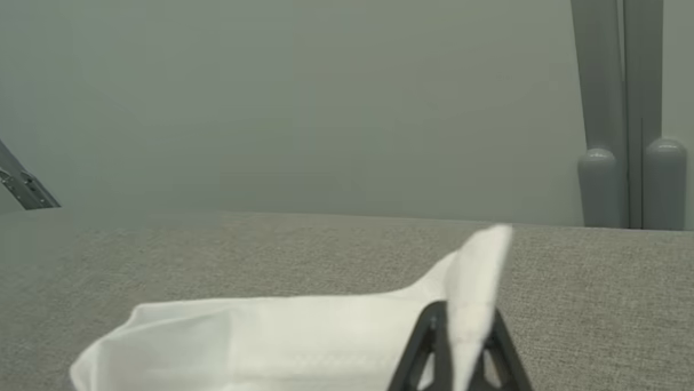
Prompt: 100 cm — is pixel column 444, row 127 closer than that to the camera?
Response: Yes.

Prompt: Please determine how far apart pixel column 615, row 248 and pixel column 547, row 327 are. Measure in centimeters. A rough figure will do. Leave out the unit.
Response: 7

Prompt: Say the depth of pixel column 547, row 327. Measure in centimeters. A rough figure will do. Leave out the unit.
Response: 22

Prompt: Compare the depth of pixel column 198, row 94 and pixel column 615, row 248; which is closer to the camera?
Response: pixel column 615, row 248

